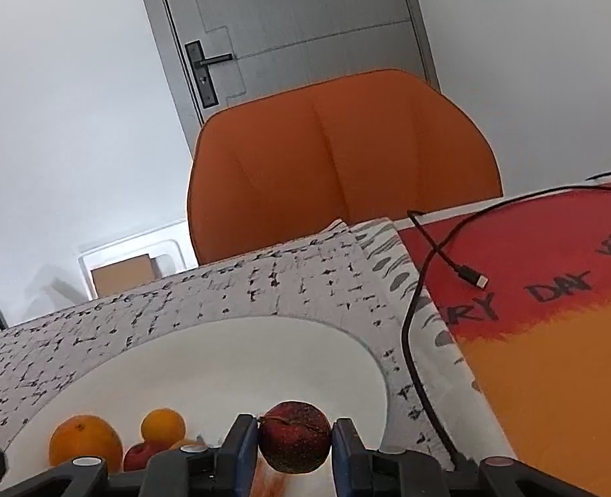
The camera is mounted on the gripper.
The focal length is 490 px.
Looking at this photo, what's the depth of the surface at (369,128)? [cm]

roughly 77.7 centimeters

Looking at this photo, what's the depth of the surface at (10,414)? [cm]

roughly 32.3 centimeters

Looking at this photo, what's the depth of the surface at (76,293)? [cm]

roughly 177.1 centimeters

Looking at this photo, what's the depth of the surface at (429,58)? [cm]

roughly 160.9 centimeters

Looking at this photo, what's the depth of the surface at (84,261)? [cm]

roughly 173.1 centimeters

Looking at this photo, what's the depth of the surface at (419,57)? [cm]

roughly 161.2 centimeters

